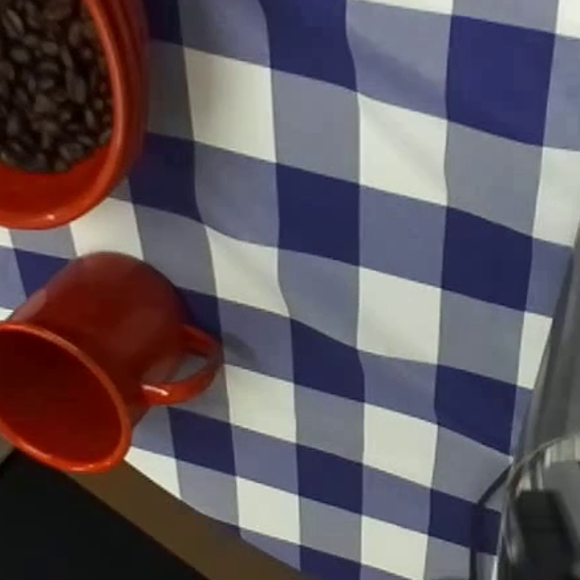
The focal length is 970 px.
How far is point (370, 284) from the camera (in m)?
0.470
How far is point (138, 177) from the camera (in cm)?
47.3
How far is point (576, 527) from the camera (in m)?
0.145
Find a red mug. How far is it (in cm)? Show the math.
Pixel: (80, 321)
Edge pixels: (1, 433), (176, 293)
Span in the image = √((176 − 1)² + (433 − 293)²) = 224 px
Real span ≈ 11.5 cm
Distance from the camera = focal length × real span ÷ span in the image = 970 × 11.5 ÷ 224 = 49.8 cm
